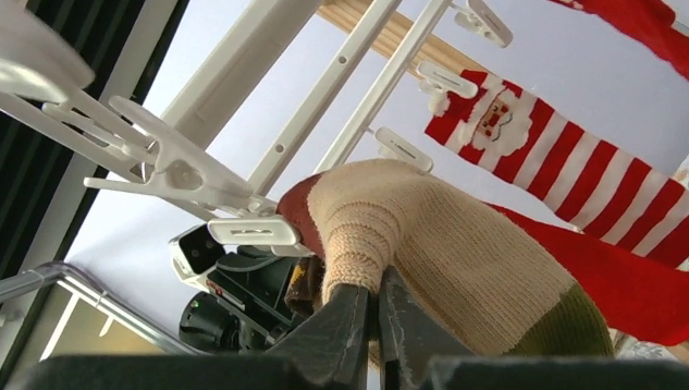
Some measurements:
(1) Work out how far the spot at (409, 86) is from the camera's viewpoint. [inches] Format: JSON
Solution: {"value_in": 34.5}
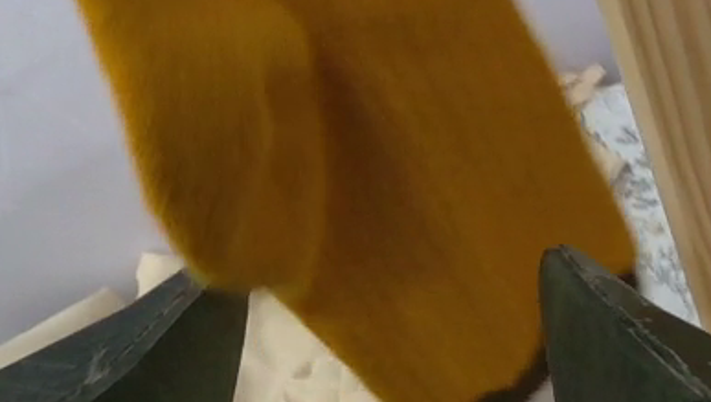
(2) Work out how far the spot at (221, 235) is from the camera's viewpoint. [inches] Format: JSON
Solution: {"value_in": 4.9}
